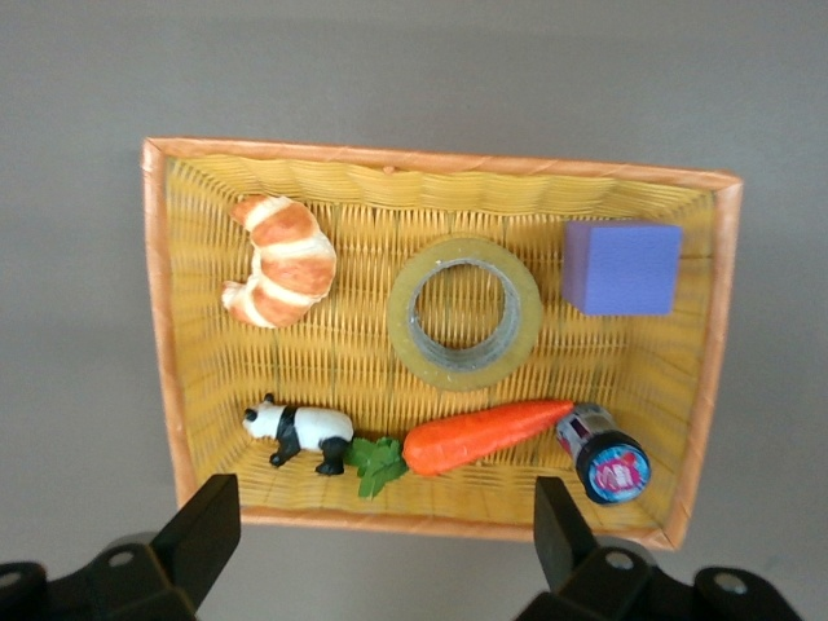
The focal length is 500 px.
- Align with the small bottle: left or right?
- Right.
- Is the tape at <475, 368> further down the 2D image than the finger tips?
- No.
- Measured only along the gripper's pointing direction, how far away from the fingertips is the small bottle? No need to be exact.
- 7 inches.
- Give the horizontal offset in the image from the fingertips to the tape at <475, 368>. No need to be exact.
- Right: 2 inches.
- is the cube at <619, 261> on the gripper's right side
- Yes.
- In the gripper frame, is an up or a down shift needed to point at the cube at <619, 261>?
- Up.
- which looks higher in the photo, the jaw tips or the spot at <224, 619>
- The jaw tips.
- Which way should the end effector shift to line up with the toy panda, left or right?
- Left.
